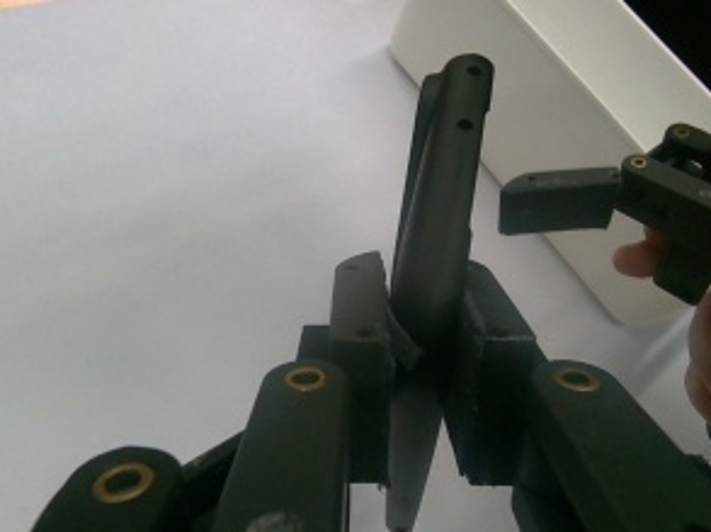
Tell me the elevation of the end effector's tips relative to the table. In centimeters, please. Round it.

The tool tip's height over the table is 16 centimetres.

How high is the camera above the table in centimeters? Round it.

The lens's height over the table is 25 centimetres.

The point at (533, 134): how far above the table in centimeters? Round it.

Measured up from the table, the point at (533, 134) is at 5 centimetres.

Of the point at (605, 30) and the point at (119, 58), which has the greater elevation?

The one that's higher is the point at (605, 30).

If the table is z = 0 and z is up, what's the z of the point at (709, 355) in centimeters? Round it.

Relative to the table, the height of the point at (709, 355) is 12 centimetres.

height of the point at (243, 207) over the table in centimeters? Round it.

Measured up from the table, the point at (243, 207) is at 0 centimetres.

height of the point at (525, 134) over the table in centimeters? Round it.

Measured up from the table, the point at (525, 134) is at 5 centimetres.

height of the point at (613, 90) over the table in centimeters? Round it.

Measured up from the table, the point at (613, 90) is at 6 centimetres.

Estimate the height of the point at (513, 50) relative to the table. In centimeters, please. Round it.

Relative to the table, the height of the point at (513, 50) is 8 centimetres.

